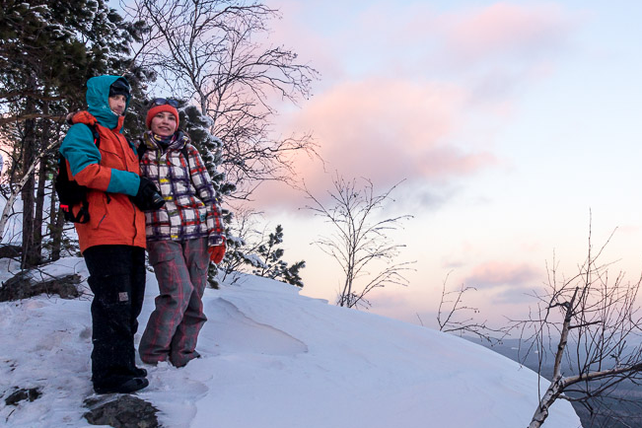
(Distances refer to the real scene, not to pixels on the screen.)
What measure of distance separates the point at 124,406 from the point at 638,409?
10.2ft

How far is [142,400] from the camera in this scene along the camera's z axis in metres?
3.52

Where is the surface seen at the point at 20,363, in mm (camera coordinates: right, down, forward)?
(-2327, 1166, 4203)

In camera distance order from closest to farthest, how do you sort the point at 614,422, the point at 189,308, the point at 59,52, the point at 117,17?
the point at 614,422
the point at 189,308
the point at 59,52
the point at 117,17

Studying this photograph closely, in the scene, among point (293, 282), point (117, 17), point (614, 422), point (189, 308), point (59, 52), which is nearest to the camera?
point (614, 422)

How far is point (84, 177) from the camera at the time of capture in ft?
11.8

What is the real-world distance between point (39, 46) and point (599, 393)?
7393mm

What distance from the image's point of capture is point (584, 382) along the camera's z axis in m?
2.83

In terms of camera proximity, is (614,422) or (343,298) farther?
(343,298)

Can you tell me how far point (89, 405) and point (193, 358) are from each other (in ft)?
3.18

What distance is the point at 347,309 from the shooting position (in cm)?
662

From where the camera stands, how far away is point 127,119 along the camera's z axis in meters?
8.24

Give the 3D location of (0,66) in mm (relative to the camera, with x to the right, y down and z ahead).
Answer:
(-4743, -2170, 8284)

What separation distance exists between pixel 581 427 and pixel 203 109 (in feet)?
33.7

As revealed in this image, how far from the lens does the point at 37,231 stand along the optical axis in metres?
9.55

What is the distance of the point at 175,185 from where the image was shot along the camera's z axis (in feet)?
14.0

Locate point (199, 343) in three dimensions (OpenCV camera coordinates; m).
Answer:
(-1.11, 1.20, 4.91)

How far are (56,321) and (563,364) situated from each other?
14.2ft

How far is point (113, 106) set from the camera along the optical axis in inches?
161

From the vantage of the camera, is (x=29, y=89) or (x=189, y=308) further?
(x=29, y=89)

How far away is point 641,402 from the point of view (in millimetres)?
2848

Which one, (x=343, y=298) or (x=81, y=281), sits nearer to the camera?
(x=81, y=281)

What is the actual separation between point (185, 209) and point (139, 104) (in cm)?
602
